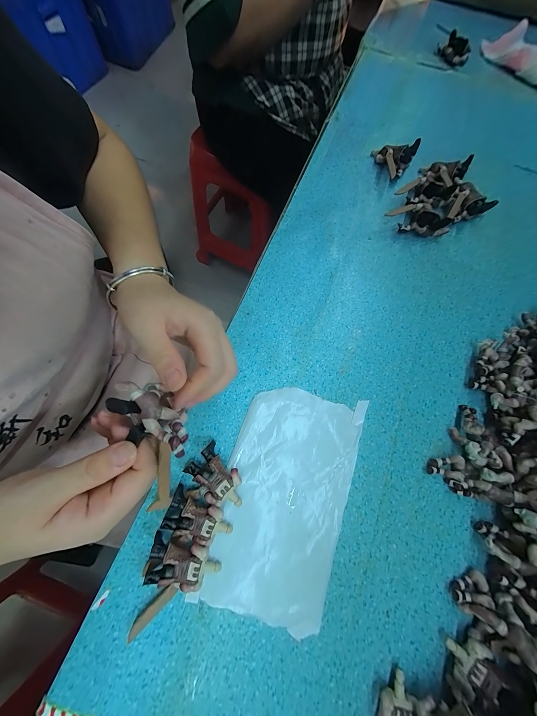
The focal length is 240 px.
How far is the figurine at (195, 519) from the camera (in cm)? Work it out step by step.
Endpoints: (169, 504), (231, 531)
True size ≈ 6.0 cm
Size in pixels = √((231 - 169)² + (531 - 504)²) = 68 px
Depth = focal length · true size / size in pixels = 240 · 6.0 / 68 = 21.2 cm
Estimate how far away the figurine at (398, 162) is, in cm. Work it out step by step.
Endpoints: (374, 161), (421, 140)
True size ≈ 7.4 cm
Size in pixels = √((421 - 374)² + (161 - 140)²) = 51 px
Depth = focal length · true size / size in pixels = 240 · 7.4 / 51 = 34.8 cm
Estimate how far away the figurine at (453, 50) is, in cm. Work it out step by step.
Endpoints: (466, 38), (444, 62)
True size ≈ 5.8 cm
Size in pixels = √((466 - 444)² + (62 - 38)²) = 33 px
Depth = focal length · true size / size in pixels = 240 · 5.8 / 33 = 42.2 cm
